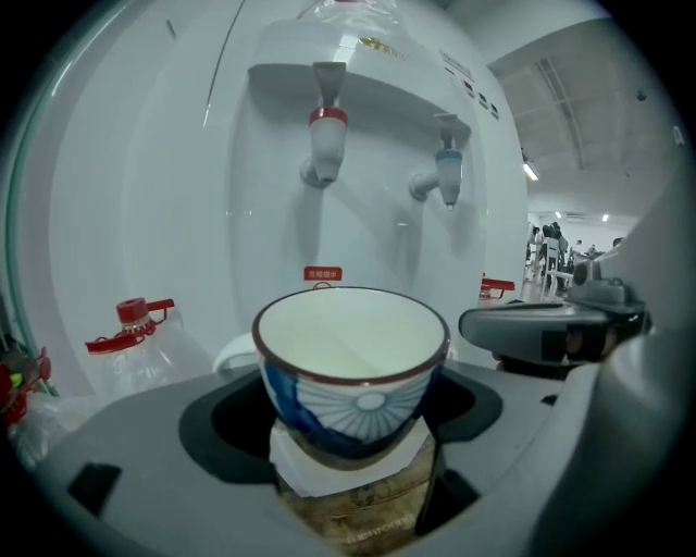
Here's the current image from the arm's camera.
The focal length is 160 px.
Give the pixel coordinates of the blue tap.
(446, 174)
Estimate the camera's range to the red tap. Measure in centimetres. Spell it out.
Seven centimetres
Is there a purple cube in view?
No
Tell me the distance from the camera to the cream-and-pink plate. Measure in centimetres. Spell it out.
No cream-and-pink plate in this image
